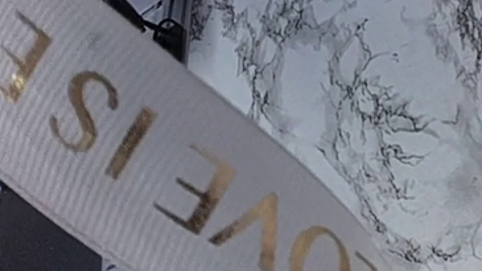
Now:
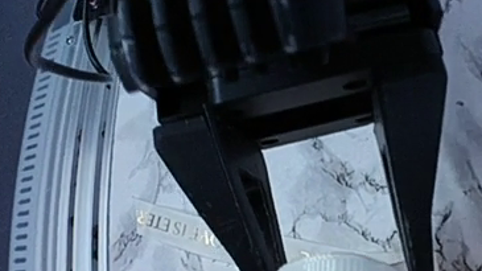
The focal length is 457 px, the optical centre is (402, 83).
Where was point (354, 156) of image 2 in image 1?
[417, 232]
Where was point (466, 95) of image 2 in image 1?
out of view
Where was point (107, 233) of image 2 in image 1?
out of view
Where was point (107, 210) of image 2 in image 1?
out of view
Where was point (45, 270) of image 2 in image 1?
out of view
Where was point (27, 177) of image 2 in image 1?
out of view
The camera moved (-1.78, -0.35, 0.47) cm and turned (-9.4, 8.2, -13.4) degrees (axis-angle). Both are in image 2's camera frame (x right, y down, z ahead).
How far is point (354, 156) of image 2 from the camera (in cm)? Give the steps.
In image 1: (417, 232)
Lens distortion: small
Without the rotation = (417, 232) rotated by (9.4, -8.2, 13.4) degrees = (327, 146)
Shift in x = 327 - 354 = -27 px
Pixels from centre = 327 - 402 = -75 px
Depth = (focal length · move right - pixels from centre · move ahead) / shift = (457 · (-1.78) - (-75) · 0.47) / (-27) = (-813.46 - (-35.25)) / (-27) = -778.21 / (-27) = 28.8 cm
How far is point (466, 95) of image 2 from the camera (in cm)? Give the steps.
In image 1: out of view, so can't triangulate
Depth ≈ 31.2 cm
